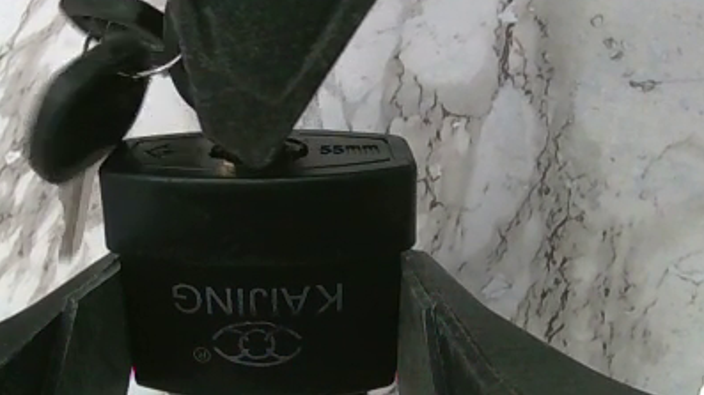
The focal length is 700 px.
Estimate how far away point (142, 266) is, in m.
0.126
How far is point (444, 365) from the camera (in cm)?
9.6
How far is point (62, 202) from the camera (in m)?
0.369
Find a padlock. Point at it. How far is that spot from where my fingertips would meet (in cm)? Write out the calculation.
Where the fingertips would meet: pixel (265, 267), depth ≈ 14.9 cm
Padlock: pixel (263, 273), depth ≈ 12.3 cm
Forward = object depth - fingertip depth = 12.3 - 14.9 = -2.6 cm
Right of the fingertips ≈ 0.1 cm
Down from the fingertips ≈ -0.2 cm
Distance = √(forward² + right² + down²) = √((-2.6)² + 0.1² + (-0.2)²) = 2.6 cm
